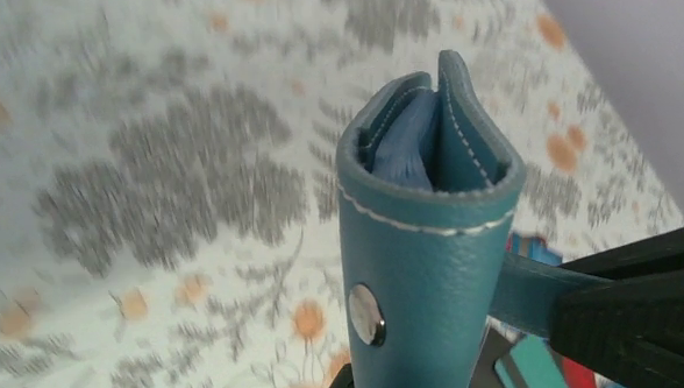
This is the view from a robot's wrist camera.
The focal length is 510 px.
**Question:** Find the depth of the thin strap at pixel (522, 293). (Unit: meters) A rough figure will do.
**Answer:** Around 0.12 m.

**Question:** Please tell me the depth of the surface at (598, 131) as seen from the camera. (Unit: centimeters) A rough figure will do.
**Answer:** It's roughly 53 cm from the lens.

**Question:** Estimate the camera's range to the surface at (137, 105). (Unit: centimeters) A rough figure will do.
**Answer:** 30 cm.

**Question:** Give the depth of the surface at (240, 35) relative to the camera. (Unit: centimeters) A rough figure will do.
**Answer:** I'd estimate 35 cm.

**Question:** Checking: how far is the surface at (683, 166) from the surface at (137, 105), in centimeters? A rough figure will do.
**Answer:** About 62 cm, straight-line.

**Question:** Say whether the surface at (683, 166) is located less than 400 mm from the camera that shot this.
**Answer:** No.

